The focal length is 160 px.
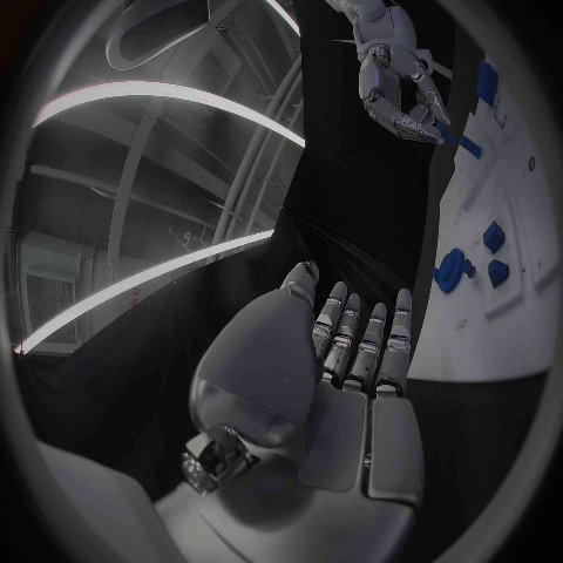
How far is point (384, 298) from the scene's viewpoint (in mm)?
1139

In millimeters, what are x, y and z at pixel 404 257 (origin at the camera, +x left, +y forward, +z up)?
(-1016, 1131, 172)

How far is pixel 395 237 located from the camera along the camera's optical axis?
1175mm

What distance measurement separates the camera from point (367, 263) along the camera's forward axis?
1284 millimetres

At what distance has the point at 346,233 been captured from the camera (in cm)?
143.9

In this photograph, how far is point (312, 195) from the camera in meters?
1.661

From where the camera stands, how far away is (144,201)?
151.5cm

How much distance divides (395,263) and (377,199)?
1.634 ft

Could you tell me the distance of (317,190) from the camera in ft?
5.348

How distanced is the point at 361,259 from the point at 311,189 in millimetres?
849

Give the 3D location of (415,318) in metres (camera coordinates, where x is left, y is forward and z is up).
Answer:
(-0.222, 0.215, -0.048)

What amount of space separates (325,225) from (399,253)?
745 mm

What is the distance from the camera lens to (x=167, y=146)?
1.391 m

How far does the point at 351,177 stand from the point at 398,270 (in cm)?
85.1

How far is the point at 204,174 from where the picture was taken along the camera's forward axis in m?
1.934

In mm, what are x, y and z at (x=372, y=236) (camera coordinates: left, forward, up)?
(-794, 1295, 335)
